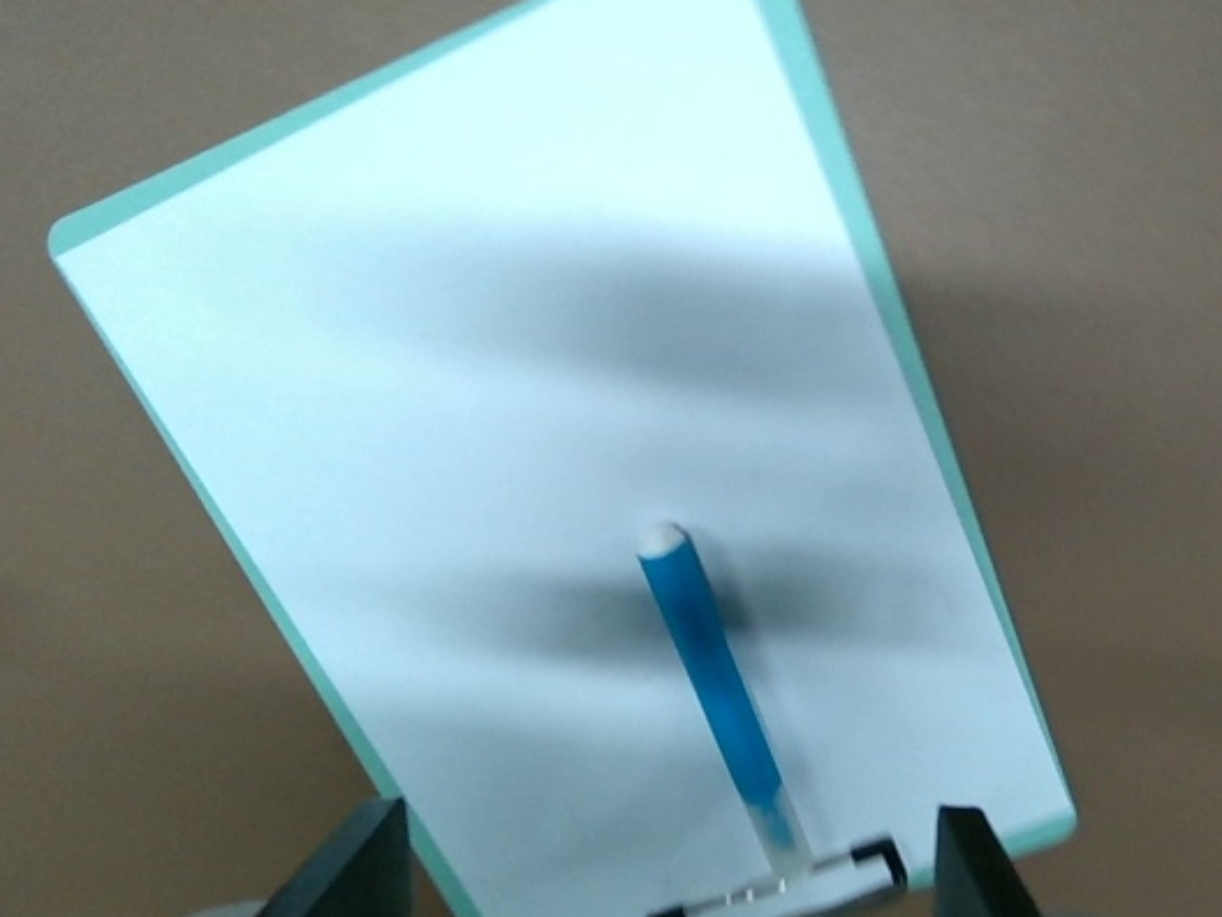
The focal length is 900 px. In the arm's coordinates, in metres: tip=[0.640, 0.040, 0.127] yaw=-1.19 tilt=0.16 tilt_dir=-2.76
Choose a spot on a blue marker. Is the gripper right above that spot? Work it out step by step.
Blue marker: pixel (670, 556)
Going straight down, the gripper lands at: (699, 594)
Gap right in the picture ≈ -0.009 m
Gap up in the picture ≈ 0.012 m
Picture right, in the arm's axes = (cos(yaw), sin(yaw)) = (cos(-1.19), sin(-1.19)) = (0.372, -0.928)
Picture up, in the arm's axes = (-sin(yaw), cos(yaw)) = (0.928, 0.372)
Move = gap right · picture right + gap up · picture up = -0.009 · (0.372, -0.928) + 0.012 · (0.928, 0.372) = (0.008, 0.013) m
New position = tip + move = (0.640, 0.040) + (0.008, 0.013) = (0.648, 0.053) m
Distance to move = √(0.008² + 0.013²) = 0.015 m
Lined up (within 0.02 m)? 0.015 < 0.02, so yes
